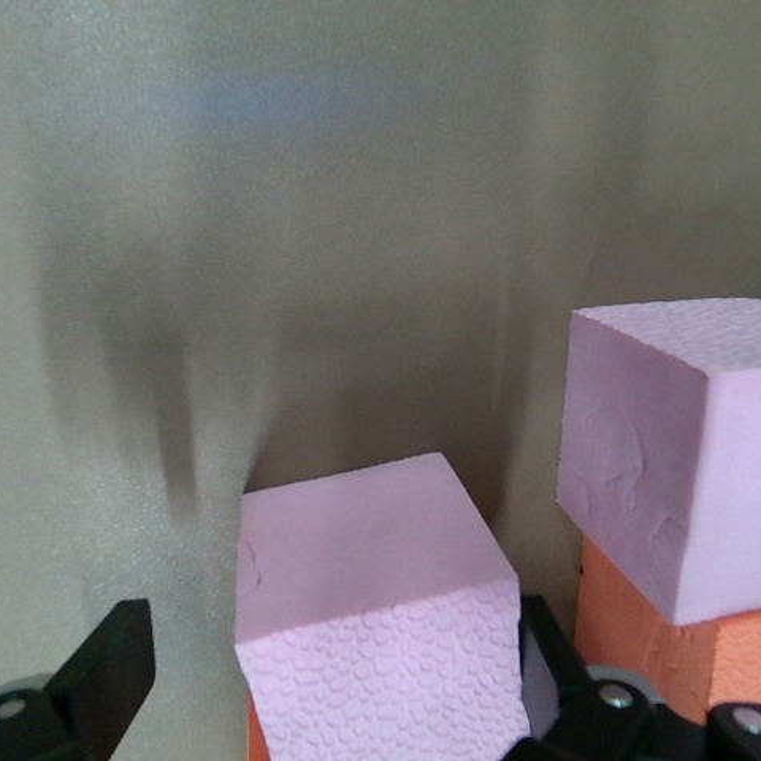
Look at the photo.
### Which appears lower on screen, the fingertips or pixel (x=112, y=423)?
the fingertips

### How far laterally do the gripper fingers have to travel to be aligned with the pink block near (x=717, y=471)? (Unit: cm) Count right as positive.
8.4

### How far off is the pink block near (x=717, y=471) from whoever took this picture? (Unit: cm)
13.1

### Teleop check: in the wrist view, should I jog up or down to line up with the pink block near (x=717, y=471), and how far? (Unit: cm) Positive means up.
4.4

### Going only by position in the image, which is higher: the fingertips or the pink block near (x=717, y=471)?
the pink block near (x=717, y=471)

